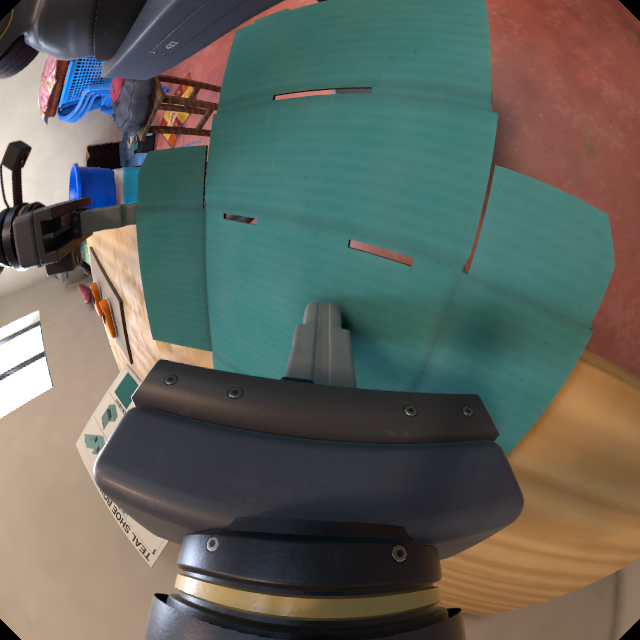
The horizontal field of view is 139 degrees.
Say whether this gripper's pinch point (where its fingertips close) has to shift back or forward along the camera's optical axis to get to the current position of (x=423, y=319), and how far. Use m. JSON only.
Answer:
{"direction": "back", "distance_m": 0.032}

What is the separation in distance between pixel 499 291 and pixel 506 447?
0.10m

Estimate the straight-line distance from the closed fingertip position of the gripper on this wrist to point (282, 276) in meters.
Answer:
0.04

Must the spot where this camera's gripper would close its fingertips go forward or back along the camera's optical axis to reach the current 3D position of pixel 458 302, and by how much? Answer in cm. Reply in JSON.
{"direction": "back", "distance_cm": 4.5}

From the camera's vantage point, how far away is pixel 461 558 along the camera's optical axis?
0.623ft

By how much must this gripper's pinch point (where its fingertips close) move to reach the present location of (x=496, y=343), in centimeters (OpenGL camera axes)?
(8.9, -1.4, 5.1)

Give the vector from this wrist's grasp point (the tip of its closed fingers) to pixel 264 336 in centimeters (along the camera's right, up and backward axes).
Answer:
(-4.5, -1.5, -4.1)

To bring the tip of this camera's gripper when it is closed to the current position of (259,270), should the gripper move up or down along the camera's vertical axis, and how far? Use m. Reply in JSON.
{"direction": "up", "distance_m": 0.033}

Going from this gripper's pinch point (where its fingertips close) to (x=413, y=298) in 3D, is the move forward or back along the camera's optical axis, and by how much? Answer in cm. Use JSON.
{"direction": "back", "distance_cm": 3.3}

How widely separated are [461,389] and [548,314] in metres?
0.06

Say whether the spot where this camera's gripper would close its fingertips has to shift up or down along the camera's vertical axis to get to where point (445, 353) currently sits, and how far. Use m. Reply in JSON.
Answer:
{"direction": "down", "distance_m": 0.020}

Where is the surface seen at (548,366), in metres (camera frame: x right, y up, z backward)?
(0.118, -0.024, -0.099)

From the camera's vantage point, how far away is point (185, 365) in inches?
2.95

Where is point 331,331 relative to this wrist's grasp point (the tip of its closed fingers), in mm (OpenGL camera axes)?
(4, -8, 35)

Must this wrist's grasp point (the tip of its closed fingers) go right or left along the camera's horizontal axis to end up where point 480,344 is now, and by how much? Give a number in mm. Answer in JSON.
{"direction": "right", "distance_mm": 82}

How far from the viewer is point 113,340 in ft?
2.02

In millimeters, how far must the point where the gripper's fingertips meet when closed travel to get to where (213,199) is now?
128

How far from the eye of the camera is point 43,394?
598 mm

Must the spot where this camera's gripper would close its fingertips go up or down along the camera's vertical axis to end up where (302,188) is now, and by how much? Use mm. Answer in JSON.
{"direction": "up", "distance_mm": 75}

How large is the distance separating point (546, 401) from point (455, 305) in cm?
8.0
